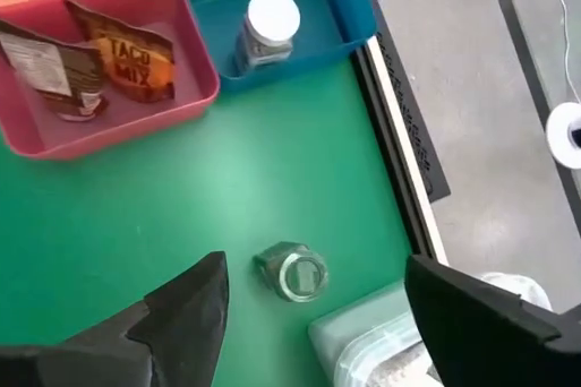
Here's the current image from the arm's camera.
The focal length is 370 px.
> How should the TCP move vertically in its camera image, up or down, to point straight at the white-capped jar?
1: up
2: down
1
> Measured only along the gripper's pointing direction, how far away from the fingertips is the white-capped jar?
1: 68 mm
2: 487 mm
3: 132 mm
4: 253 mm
4
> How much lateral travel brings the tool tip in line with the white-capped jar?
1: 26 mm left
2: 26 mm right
1
